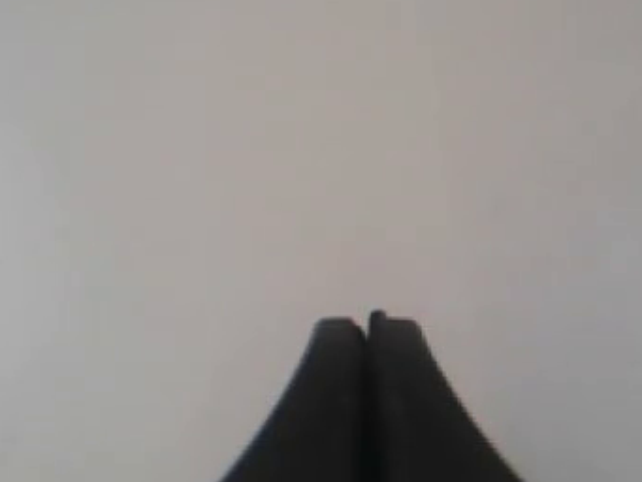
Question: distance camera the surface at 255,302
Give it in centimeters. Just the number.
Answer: 25.4

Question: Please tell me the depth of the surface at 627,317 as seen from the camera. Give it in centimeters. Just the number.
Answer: 24.7

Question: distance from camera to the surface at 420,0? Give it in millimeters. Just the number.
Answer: 324

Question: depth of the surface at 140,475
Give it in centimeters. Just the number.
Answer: 22.8

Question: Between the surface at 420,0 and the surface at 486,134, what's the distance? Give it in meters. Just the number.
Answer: 0.067

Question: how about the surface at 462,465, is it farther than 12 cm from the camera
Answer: no

